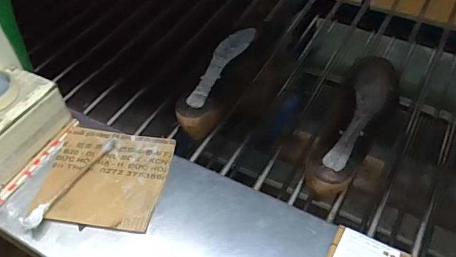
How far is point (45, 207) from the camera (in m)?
0.647
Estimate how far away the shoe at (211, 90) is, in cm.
82.1
